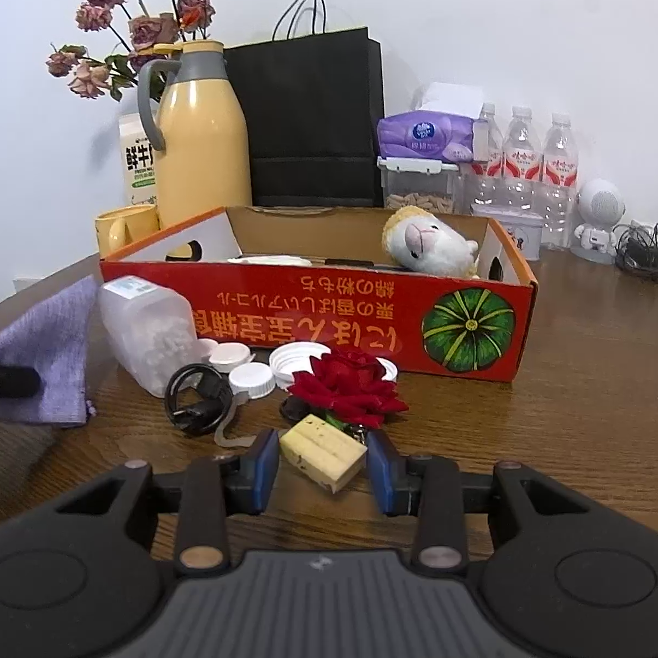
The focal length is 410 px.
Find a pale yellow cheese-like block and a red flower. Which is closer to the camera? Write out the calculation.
Pale yellow cheese-like block: pixel (322, 454), depth: about 14.5 cm
Red flower: pixel (349, 385), depth: about 20.3 cm
Comparison: 14.5 < 20.3
Answer: pale yellow cheese-like block
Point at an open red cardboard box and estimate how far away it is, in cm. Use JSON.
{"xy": [322, 303], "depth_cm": 26.0}
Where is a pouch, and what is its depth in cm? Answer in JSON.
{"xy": [43, 353], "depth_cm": 20.8}
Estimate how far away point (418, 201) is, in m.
0.526
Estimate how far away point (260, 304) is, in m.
0.273
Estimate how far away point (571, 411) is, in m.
0.223
